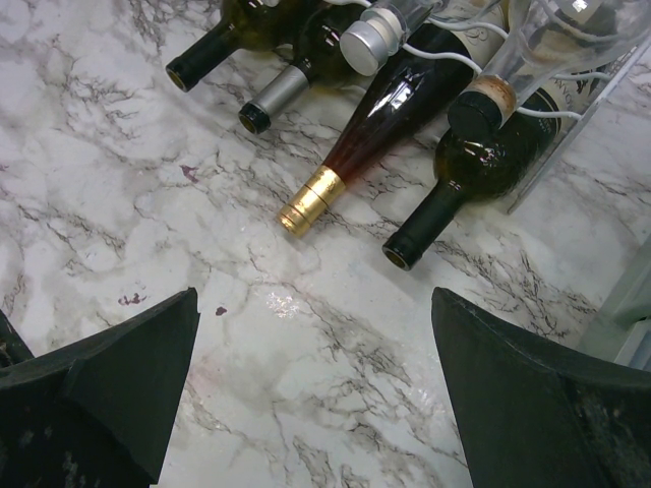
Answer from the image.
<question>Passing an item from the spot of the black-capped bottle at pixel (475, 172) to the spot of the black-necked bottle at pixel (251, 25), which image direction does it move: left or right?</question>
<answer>left</answer>
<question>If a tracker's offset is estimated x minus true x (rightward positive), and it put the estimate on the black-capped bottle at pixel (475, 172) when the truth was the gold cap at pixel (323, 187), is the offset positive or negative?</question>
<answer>positive</answer>
